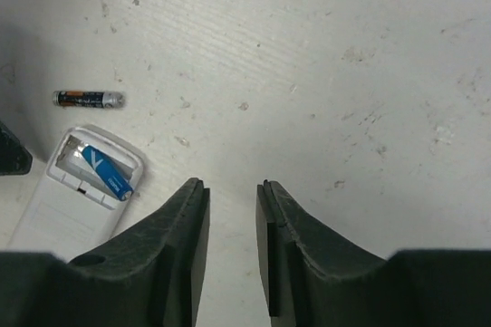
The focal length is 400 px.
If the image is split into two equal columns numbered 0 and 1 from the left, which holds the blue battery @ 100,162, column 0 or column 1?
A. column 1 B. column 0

B.

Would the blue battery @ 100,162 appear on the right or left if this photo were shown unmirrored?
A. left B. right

A.

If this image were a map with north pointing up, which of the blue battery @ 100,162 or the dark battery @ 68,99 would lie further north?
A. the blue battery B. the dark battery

B.

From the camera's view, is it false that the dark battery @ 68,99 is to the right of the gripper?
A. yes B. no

A.

